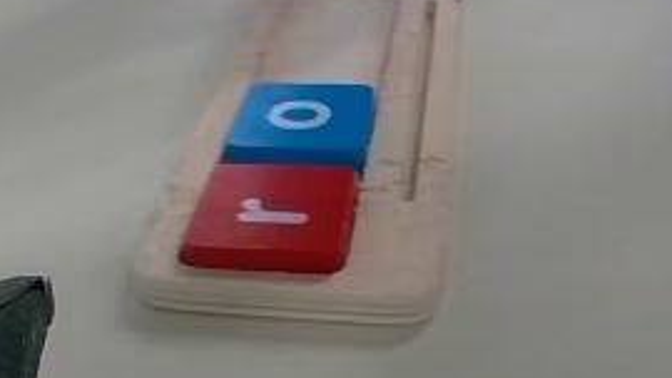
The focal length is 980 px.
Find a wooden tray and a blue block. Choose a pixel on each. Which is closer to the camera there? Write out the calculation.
Wooden tray: at (382, 26), depth ≈ 26.4 cm
Blue block: at (289, 120), depth ≈ 21.3 cm
Comparison: 21.3 < 26.4
Closer: blue block
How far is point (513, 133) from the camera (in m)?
0.223
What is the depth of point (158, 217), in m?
0.192
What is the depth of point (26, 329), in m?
0.092
